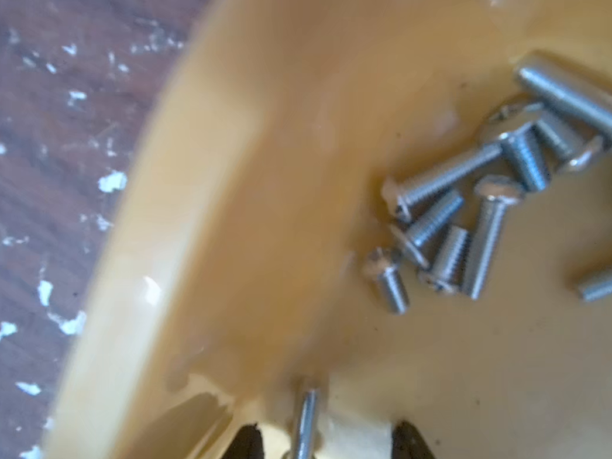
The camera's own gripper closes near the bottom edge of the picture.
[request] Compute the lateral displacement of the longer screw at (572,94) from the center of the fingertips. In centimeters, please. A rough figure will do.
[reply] Right by 5 cm.
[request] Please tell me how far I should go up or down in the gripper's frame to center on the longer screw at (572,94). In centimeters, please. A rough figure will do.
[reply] Up by 8 cm.
